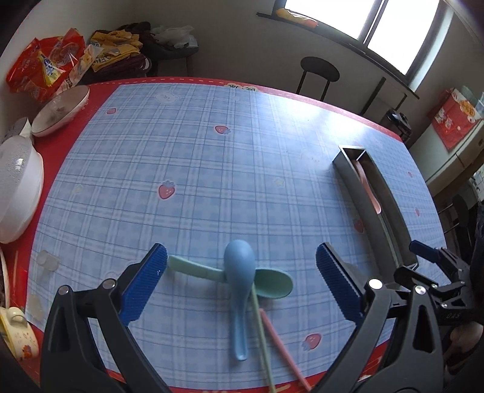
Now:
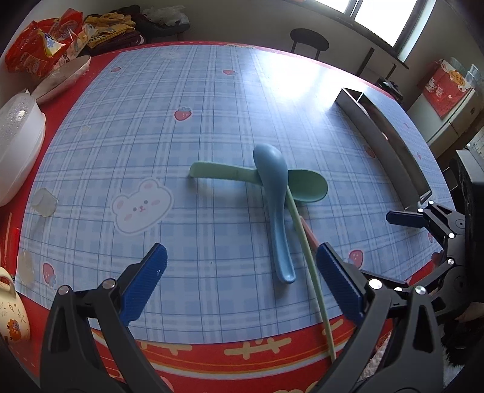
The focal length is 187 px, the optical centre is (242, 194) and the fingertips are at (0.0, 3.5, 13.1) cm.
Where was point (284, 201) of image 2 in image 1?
[248, 298]
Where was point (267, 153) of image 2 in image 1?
[236, 256]
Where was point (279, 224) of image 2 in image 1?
[239, 318]
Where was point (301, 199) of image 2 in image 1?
[265, 296]
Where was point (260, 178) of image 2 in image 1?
[226, 279]
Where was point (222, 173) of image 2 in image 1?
[194, 271]
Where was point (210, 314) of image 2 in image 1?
[179, 370]
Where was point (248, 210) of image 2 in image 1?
[215, 301]
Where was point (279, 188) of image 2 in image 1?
[242, 289]
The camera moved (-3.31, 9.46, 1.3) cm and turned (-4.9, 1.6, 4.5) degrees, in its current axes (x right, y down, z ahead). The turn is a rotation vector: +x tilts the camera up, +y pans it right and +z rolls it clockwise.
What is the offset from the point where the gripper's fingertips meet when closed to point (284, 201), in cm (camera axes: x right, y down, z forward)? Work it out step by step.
Match in image 1: (248, 298)
Lens distortion: too large to triangulate
Depth ≈ 19.2 cm
Right of the camera ≈ 4.5 cm
Down from the camera ≈ 0.8 cm
Offset = (right, down, depth) - fingertips = (4.5, 0.8, 19.2) - (0.0, 3.5, 13.1) = (4.5, -2.7, 6.1) cm
Would closing now pinch that exact spot? no
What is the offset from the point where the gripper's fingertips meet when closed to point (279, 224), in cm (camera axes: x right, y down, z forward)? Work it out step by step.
Match in image 1: (239, 318)
Lens distortion: too large to triangulate
Depth ≈ 17.8 cm
Right of the camera = (x - centre x) * depth / focal length = (279 - 242) * 17.8 / 187 = 3.5 cm
Down from the camera = (y - centre y) * depth / focal length = (224 - 194) * 17.8 / 187 = 2.9 cm
Offset = (right, down, depth) - fingertips = (3.5, 2.9, 17.8) - (0.0, 3.5, 13.1) = (3.5, -0.6, 4.7) cm
Would closing now pinch that exact spot? no
